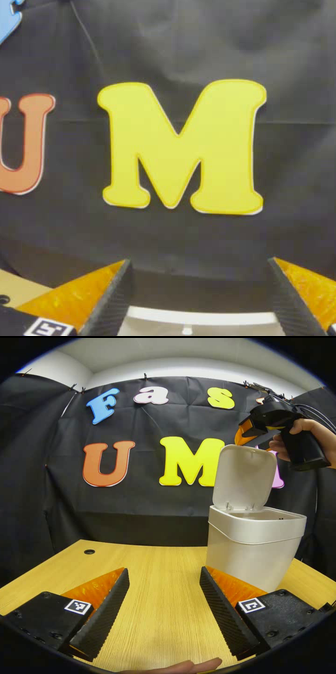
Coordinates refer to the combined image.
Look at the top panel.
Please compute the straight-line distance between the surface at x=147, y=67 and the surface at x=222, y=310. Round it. Just about 66 centimetres.
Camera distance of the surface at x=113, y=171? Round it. It's roughly 58 centimetres from the lens.
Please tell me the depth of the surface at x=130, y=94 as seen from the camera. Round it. Estimated at 53 centimetres.
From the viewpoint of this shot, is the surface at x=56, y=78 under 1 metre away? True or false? true
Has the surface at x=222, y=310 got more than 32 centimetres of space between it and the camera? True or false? true
